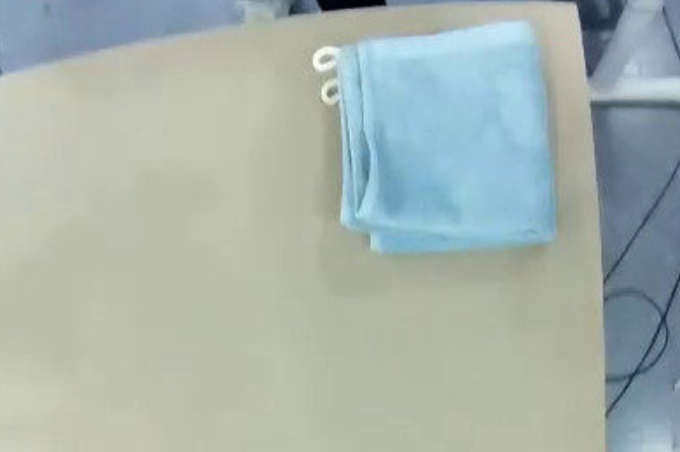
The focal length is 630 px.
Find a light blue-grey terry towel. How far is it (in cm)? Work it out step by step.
Position in the image: (443, 112)
Edge pixels: (343, 145), (547, 131)
Apparent span = sqrt((547 - 343)^2 + (145 - 131)^2) = 204 px
True span: about 17.9 cm
Distance = focal length * true span / apparent span = 630 * 17.9 / 204 = 55.3 cm
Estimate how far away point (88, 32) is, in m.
1.58
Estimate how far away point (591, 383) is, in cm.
53.4
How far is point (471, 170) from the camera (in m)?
0.53
